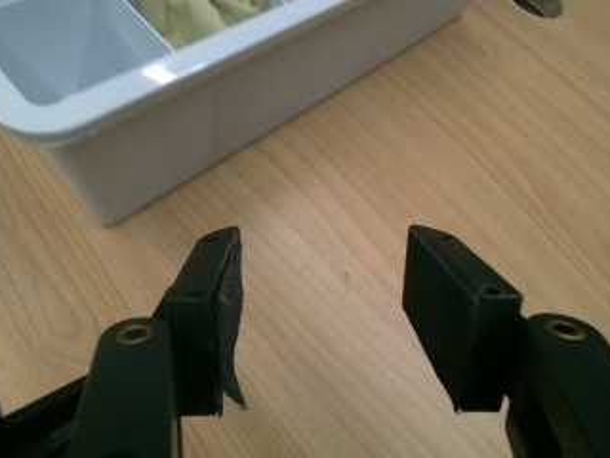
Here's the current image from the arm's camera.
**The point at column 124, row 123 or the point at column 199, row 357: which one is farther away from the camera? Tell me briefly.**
The point at column 124, row 123 sits farther back.

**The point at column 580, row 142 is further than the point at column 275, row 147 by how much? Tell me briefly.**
by 5.6 centimetres

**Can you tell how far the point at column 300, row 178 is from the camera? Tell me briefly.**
21.1 centimetres or so.

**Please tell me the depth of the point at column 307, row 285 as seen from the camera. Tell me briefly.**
18.8 centimetres, roughly.

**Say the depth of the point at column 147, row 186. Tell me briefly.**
Somewhere near 17.0 centimetres.

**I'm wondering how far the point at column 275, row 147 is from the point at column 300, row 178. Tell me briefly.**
Around 2.2 centimetres, point to point.

